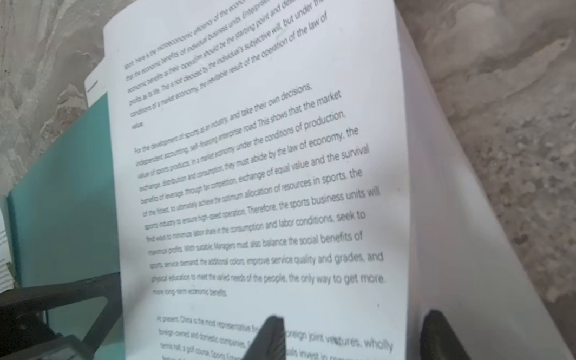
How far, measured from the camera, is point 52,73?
0.338 metres

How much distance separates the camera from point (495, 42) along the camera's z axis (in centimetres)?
8.5

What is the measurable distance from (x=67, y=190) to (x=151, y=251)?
0.448 feet

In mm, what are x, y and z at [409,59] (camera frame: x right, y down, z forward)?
(36, -34, 101)

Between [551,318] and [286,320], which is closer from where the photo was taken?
[551,318]

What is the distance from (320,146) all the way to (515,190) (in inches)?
2.52

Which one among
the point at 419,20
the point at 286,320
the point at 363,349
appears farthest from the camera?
the point at 286,320

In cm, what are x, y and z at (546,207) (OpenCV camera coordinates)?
(6.3, 0.6, 8.1)

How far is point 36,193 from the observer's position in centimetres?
36.8

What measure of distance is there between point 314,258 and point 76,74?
0.839 feet

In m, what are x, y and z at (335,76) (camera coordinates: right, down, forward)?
(0.016, -0.033, 0.120)

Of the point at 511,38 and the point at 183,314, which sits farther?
the point at 183,314

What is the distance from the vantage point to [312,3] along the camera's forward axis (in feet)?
0.404

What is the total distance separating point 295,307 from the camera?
0.143m

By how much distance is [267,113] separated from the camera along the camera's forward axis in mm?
145

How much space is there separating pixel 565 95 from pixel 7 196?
51.1 centimetres

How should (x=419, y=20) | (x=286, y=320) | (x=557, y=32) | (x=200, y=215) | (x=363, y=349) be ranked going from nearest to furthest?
(x=557, y=32) → (x=419, y=20) → (x=363, y=349) → (x=286, y=320) → (x=200, y=215)

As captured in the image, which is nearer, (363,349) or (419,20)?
(419,20)

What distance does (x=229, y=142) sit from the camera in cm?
16.3

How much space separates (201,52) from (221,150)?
0.045 m

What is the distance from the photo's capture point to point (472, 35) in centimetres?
8.9

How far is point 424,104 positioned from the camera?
99 mm

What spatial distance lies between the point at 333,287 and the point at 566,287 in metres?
0.071
